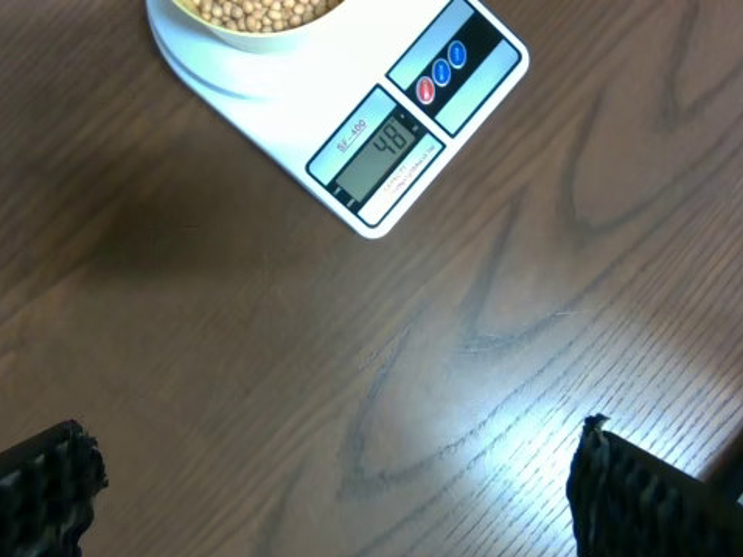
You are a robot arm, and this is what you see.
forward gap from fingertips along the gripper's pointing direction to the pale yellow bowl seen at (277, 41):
205 mm
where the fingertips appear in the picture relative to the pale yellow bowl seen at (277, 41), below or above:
below
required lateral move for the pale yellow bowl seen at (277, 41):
left
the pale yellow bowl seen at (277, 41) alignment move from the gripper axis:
left: 30 mm, up: 69 mm
